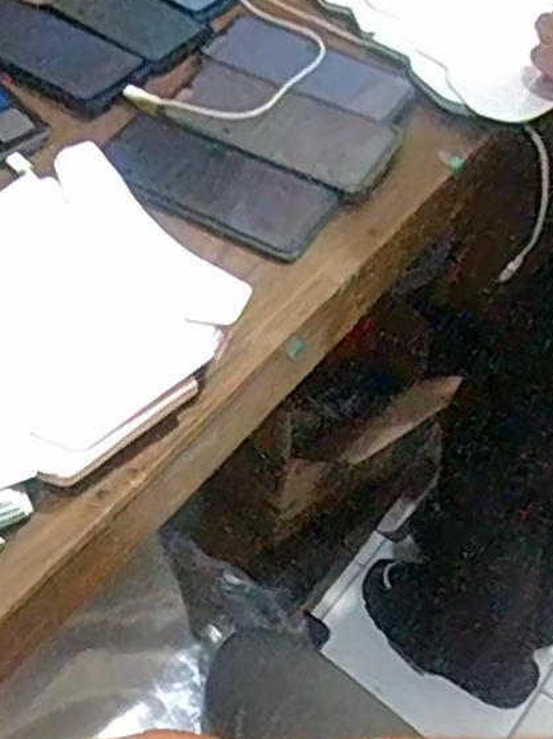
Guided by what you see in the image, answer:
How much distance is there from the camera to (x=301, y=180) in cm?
62.0

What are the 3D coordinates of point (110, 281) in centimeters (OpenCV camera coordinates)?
(-9.5, -5.0, 50.3)

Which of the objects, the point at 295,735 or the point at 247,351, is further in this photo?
the point at 295,735

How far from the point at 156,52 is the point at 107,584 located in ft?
1.564

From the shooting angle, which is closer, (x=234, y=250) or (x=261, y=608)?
(x=234, y=250)

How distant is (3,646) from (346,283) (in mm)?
460

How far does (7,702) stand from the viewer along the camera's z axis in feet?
2.423

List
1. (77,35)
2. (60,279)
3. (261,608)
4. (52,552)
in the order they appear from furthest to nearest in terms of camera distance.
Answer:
(261,608) → (77,35) → (60,279) → (52,552)

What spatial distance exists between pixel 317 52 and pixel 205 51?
0.284 ft

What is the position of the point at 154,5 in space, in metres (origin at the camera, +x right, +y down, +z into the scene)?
(-0.098, -0.284, 0.727)

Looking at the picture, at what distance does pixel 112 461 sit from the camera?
0.456m

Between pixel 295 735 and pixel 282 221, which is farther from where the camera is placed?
pixel 295 735

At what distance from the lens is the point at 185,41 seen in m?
0.705

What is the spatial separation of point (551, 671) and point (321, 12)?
0.919 m

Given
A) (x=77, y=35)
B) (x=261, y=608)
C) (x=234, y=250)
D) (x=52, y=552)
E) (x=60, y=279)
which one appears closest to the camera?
(x=52, y=552)

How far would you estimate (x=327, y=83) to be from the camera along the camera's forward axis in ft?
2.259

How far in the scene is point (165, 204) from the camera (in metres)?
0.591

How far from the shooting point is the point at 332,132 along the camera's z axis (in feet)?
2.130

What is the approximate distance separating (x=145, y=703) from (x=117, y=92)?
1.727 ft

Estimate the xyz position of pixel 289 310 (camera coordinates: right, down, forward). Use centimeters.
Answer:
(0.7, -3.6, 55.9)

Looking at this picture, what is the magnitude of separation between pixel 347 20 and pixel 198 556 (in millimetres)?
523

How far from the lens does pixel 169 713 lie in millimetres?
789

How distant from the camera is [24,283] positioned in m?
0.506
